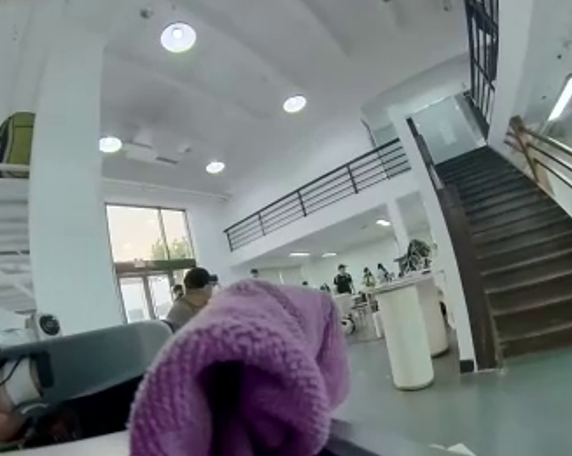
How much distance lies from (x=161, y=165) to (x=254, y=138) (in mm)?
2572

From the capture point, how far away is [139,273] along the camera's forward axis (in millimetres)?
6217

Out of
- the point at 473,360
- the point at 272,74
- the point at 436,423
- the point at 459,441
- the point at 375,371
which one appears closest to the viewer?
the point at 459,441

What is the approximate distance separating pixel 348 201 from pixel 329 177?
94.6 cm

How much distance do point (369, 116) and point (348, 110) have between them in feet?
1.864

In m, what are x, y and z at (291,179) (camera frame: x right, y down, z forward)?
(0.151, -1.370, 7.470)

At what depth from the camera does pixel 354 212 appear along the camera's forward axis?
6192 mm

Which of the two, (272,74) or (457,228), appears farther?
(272,74)

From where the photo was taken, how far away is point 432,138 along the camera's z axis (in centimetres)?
671.5

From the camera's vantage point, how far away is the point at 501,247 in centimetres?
235.7

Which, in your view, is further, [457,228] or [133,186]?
[133,186]

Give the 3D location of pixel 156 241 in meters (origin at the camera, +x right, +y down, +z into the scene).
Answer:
(-3.632, 0.298, 6.948)

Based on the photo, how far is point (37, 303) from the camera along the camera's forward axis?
609 millimetres

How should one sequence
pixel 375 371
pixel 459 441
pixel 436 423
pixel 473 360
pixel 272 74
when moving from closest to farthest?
pixel 459 441 → pixel 436 423 → pixel 473 360 → pixel 375 371 → pixel 272 74

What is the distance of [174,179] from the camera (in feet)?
23.746

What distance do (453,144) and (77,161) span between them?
25.606 feet

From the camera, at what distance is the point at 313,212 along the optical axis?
6.819m

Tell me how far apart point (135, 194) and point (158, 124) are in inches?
82.38

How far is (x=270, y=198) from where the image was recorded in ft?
25.512

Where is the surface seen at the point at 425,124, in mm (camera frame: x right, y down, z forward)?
(3772, -2902, 6837)

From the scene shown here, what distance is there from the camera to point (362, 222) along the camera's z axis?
6672 millimetres

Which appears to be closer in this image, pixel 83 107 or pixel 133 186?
pixel 83 107

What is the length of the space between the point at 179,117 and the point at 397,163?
509.4cm
